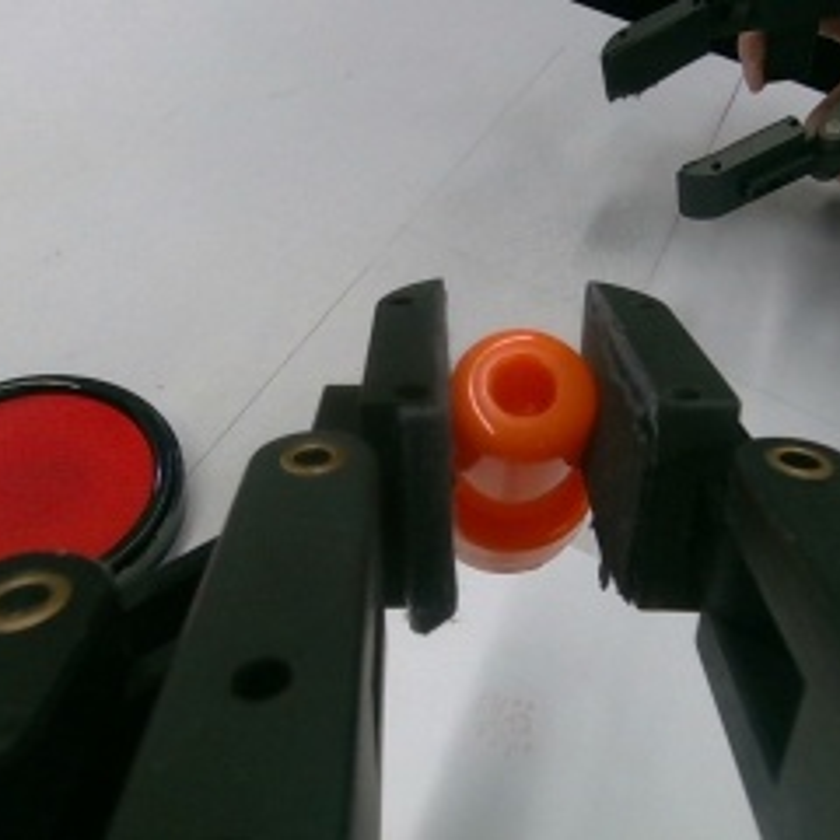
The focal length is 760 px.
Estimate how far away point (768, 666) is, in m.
0.08
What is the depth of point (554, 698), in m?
0.19
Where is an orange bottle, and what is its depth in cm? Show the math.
Location: (519, 376)
Opposite edges: (523, 330), (523, 568)
Size in the image = 568 - 330 = 238 px
True size ≈ 3.5 cm
Distance = focal length * true size / size in the image = 760 * 3.5 / 238 = 11.2 cm
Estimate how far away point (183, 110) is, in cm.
30.7
